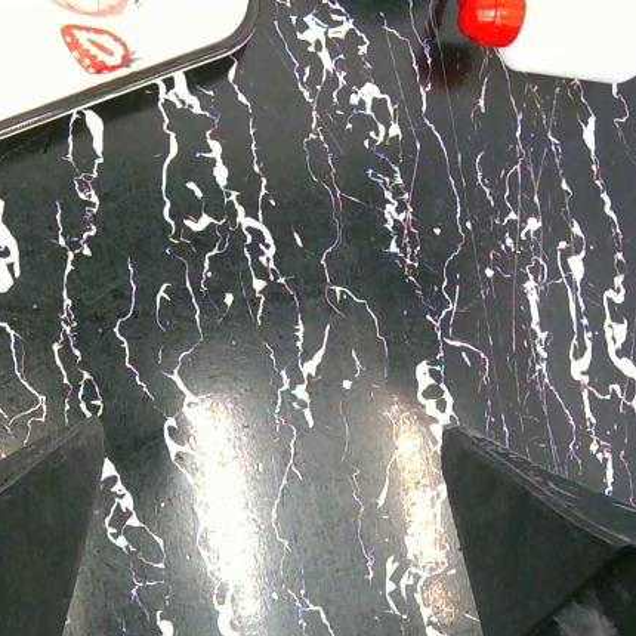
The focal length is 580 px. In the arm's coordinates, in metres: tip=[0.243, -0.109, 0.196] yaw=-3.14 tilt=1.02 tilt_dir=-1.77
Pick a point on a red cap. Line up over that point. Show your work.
Red cap: at (490, 22)
Where the gripper would land: (173, 431)
Offset right in the image ≈ 0.191 m
Offset up in the image ≈ 0.271 m
Image right, in the arm's axes = (cos(yaw), sin(yaw)) = (cos(-3.14), sin(-3.14)) = (-1.000, -0.002)
Image up, in the arm's axes = (-sin(yaw), cos(yaw)) = (0.002, -1.000)
Move = offset right × image right + offset up × image up = 0.191 × (-1.000, -0.002) + 0.271 × (0.002, -1.000) = (-0.190, -0.271) m
Goal = tip + move = (0.243, -0.109) + (-0.190, -0.271) = (0.053, -0.380) m
Length of the move = √((-0.190)² + (-0.271)²) = 0.331 m
Lined up before moving (within 0.02 m)? 0.331 ≥ 0.02, so no
